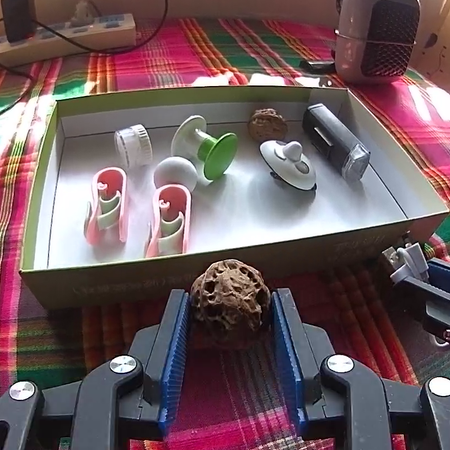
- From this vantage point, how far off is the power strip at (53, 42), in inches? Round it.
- The depth is 13 in.
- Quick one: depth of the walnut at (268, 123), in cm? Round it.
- The walnut at (268, 123) sits about 24 cm away.
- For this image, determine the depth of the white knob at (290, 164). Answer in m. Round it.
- I'd estimate 0.21 m.
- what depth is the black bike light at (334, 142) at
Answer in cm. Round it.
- Maybe 24 cm.
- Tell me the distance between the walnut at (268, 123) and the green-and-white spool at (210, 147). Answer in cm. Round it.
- Approximately 6 cm.
